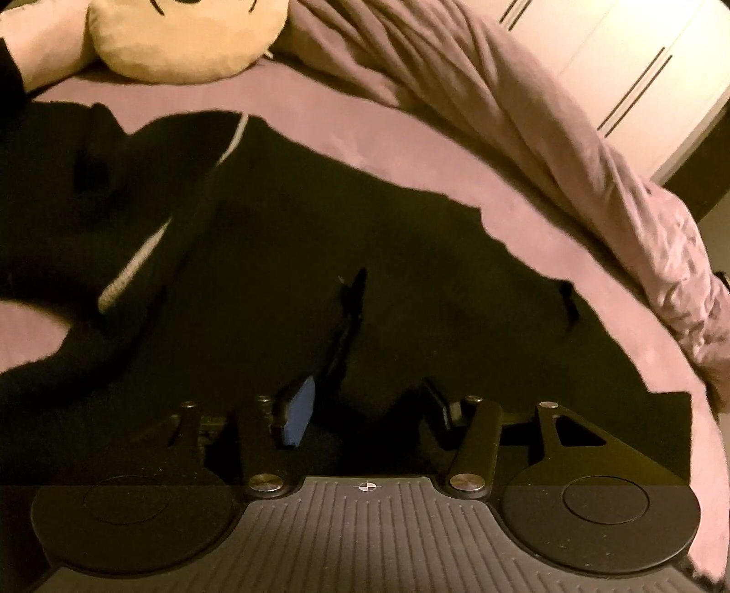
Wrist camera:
What's the distance to point 325,264 from the camera position? Measure in cm. Tell me briefly.
I'd say 20cm.

What's the range from the camera to point 273,137? Measure in cm. Tell me briefly.
I'd say 24cm.

Tell me the distance between the camera and point 605,355. Measure in cm. Tell me briefly.
29cm from the camera.

How far is it from point 325,264 over to point 273,137? Measure in cm. Tell me briefly.
Looks like 12cm.

Distance between point 211,202 and point 171,393 please
Measure in cm. Tell me briefly.
About 11cm, straight-line.

what depth is point 211,202 at
Measure in cm. Tell me briefly.
Approximately 17cm.

I want to know how far point 414,68 is from point 605,355. Measure in cm. Tell me briefly.
Around 45cm.

